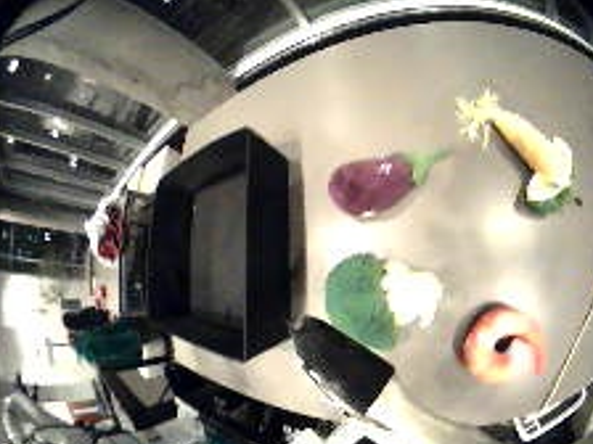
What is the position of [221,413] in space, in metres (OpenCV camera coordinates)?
(-0.225, 0.538, 0.388)

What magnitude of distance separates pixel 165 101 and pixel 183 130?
3.367 feet

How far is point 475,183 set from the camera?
0.25 metres

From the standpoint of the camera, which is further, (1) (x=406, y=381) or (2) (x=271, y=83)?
(2) (x=271, y=83)

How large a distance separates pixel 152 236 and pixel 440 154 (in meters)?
0.69

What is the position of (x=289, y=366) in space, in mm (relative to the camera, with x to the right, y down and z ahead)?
(-16, 293, 344)

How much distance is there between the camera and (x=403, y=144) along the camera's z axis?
12.94 inches

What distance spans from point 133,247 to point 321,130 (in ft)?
10.81

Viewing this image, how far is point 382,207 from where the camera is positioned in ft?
0.93

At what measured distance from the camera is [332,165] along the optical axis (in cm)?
39.4

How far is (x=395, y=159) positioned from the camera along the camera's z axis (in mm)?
267

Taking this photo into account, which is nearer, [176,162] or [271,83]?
[271,83]

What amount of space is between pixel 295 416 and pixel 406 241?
81.6 centimetres

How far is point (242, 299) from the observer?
0.43 m

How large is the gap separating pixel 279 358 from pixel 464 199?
0.46 metres

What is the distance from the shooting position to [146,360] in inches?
38.99

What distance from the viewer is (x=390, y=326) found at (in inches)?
8.50

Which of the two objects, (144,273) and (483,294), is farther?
(144,273)

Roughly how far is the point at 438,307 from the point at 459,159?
0.25 metres

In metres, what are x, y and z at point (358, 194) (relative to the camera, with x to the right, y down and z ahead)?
(0.086, -0.040, 0.271)

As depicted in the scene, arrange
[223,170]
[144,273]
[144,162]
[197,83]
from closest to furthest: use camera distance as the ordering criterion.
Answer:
[223,170], [197,83], [144,273], [144,162]

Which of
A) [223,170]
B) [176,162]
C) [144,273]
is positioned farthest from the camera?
[144,273]

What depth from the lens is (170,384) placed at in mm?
1067
